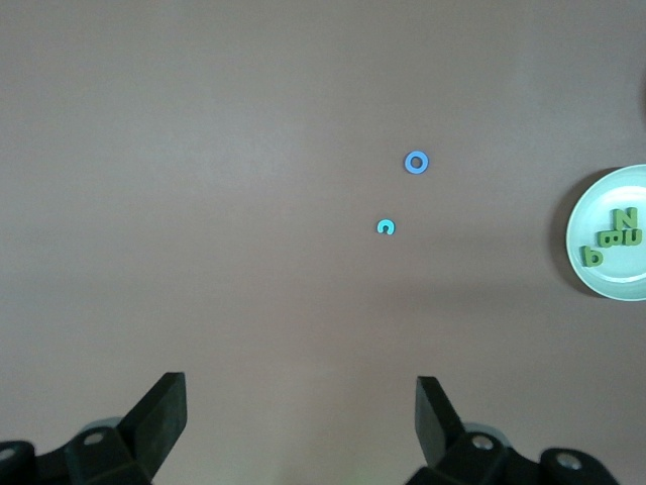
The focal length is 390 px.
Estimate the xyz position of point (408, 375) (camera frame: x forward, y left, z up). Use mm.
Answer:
(636, -134, -209)

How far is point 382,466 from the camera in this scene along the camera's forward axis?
665mm

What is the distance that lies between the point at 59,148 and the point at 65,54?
14.0cm

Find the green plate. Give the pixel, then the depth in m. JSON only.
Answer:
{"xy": [595, 208], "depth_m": 0.574}

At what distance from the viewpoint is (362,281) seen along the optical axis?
0.616 metres

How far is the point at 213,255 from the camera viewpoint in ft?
2.042

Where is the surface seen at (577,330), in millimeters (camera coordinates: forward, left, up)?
(610, -396, -132)

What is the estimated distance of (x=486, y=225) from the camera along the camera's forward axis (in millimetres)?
593

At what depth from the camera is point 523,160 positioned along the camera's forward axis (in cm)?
57.5

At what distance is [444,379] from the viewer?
634 millimetres

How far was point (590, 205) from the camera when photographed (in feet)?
1.879

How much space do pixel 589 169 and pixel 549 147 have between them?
0.226ft

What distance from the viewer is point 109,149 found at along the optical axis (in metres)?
0.606

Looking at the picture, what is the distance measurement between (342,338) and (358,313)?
5.0 centimetres

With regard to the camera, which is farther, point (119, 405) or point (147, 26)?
point (119, 405)

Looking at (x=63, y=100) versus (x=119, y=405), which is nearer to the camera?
(x=63, y=100)

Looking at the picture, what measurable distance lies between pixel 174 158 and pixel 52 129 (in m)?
0.198
